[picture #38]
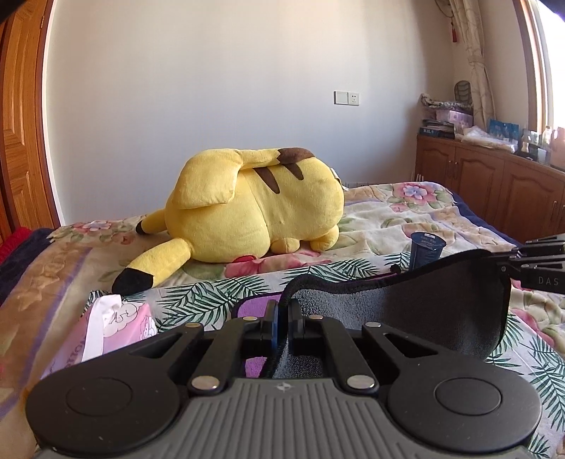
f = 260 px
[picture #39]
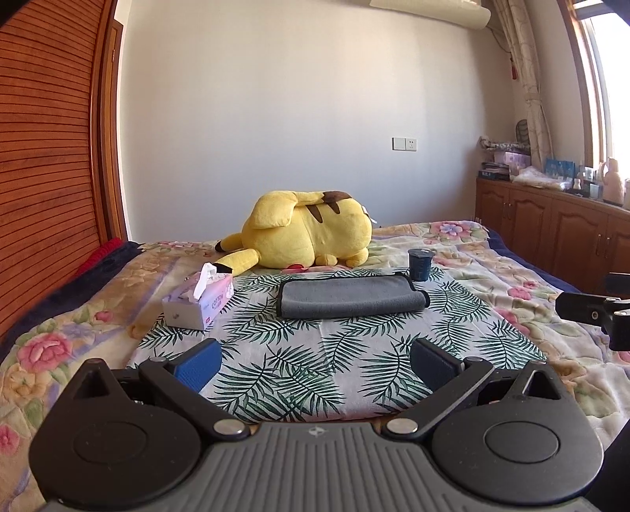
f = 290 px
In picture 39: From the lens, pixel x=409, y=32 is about 1398mm away.
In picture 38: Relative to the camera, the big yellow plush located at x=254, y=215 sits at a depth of 492mm.
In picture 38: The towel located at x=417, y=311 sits 188mm from the camera.
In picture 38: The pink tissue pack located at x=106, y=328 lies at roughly 221mm from the camera.
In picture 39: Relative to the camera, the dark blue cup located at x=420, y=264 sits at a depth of 652mm.
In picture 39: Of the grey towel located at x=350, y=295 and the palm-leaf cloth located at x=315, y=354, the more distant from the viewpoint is the grey towel.
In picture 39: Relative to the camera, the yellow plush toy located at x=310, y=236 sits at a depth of 814mm.
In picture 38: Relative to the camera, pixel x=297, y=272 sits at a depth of 435mm.
